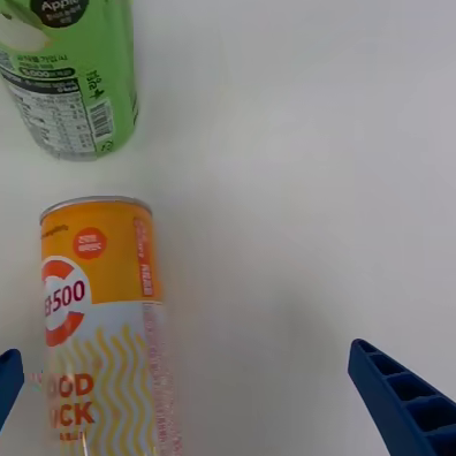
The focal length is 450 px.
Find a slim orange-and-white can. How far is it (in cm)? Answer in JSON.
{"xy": [107, 364], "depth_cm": 17.1}
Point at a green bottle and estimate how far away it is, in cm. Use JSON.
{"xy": [51, 7], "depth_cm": 14.1}
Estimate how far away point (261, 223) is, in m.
0.247
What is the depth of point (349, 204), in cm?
25.4
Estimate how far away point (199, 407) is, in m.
0.218
